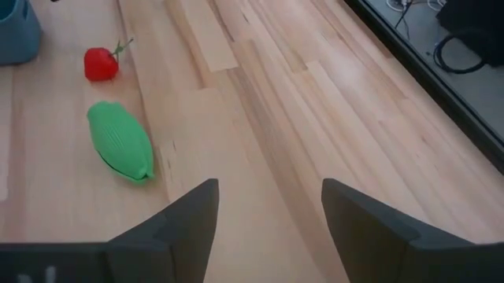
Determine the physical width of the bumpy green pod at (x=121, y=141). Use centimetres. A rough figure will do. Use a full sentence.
The real width of the bumpy green pod at (x=121, y=141) is roughly 5 centimetres.
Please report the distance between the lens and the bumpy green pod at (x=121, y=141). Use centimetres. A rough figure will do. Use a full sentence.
Relative to the camera, the bumpy green pod at (x=121, y=141) sits at a depth of 24 centimetres.
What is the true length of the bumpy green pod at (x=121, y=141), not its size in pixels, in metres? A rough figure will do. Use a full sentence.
Measured along its longest side, the bumpy green pod at (x=121, y=141) is about 0.09 metres.
